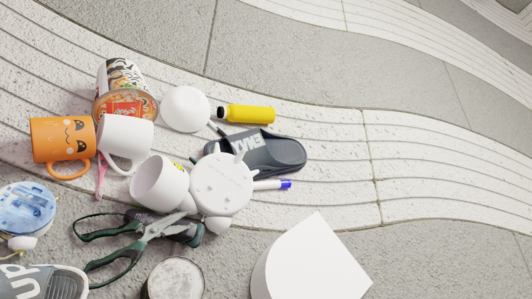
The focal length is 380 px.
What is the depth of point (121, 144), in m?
0.680
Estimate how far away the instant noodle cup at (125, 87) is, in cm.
77.2
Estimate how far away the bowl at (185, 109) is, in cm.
85.1
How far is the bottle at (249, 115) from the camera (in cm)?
92.9
